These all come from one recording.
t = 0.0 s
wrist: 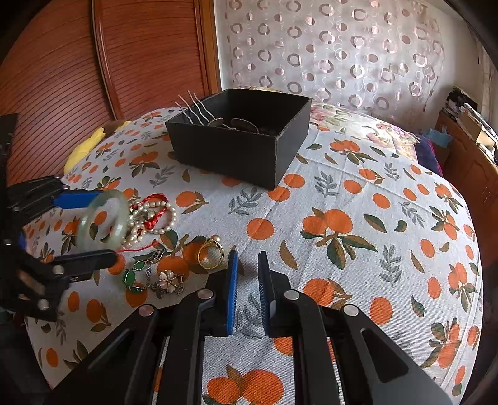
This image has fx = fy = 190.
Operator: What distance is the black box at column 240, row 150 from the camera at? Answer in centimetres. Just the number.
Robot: 15.7
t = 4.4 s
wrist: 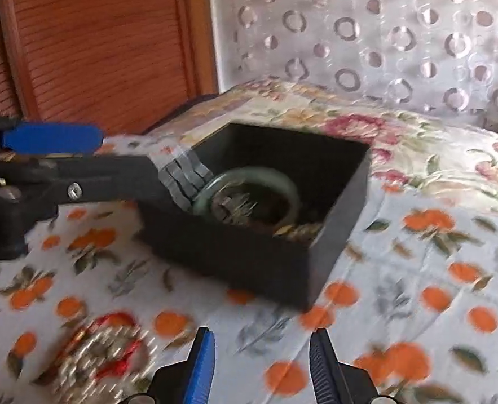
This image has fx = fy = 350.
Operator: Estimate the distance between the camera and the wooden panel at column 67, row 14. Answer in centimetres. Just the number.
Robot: 79.3
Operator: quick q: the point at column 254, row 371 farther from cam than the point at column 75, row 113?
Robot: No.
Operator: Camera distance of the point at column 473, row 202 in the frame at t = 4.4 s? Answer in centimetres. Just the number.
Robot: 71.4
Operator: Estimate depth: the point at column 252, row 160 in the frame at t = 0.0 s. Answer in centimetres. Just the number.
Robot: 16.0
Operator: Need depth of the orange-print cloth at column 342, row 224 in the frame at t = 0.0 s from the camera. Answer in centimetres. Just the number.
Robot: 14.7
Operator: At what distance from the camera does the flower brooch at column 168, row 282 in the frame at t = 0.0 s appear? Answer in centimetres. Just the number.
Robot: 12.1
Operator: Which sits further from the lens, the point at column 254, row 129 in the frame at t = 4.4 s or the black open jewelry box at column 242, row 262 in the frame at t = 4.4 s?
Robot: point at column 254, row 129 in the frame at t = 4.4 s
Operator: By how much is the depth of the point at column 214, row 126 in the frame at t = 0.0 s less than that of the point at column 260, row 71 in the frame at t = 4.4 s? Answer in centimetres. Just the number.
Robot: 205.4
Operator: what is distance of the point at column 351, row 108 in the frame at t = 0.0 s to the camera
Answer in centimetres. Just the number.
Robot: 155.3
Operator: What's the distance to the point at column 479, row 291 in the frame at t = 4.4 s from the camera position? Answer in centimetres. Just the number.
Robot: 18.8
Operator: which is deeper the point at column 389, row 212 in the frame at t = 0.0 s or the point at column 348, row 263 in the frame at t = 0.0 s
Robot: point at column 389, row 212 in the frame at t = 0.0 s
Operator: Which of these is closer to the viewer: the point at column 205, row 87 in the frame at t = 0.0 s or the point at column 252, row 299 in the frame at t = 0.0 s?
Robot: point at column 252, row 299 in the frame at t = 0.0 s
